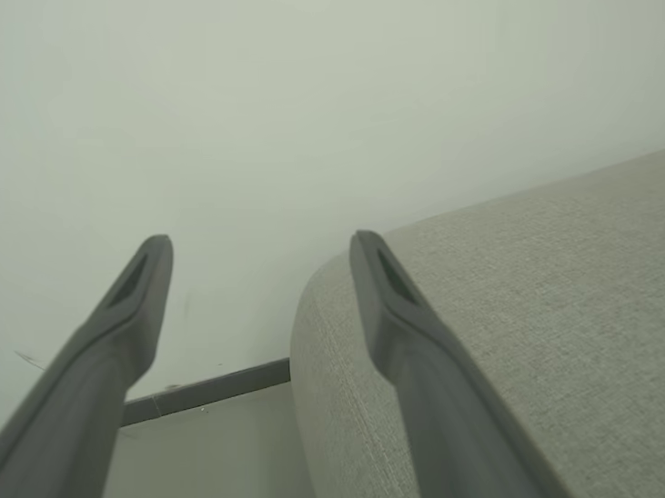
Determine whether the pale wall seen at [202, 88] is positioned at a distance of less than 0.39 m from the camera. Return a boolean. false
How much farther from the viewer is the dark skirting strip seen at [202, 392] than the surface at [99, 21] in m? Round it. 0.25 m
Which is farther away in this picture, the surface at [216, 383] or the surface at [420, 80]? the surface at [216, 383]
